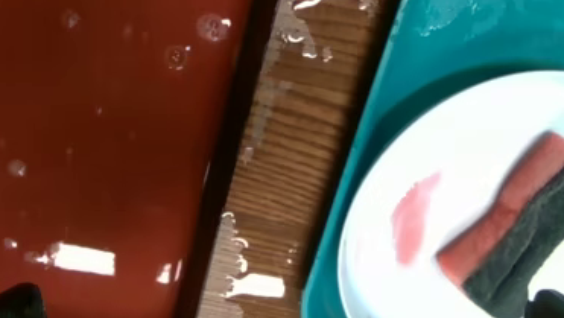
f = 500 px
(1) If a printed copy of the photo were rotated by 180 degrees once, where would the sponge be, right or left?
Solution: left
(2) In a vertically flipped version of this photo, is the sponge on the right or left?
Solution: right
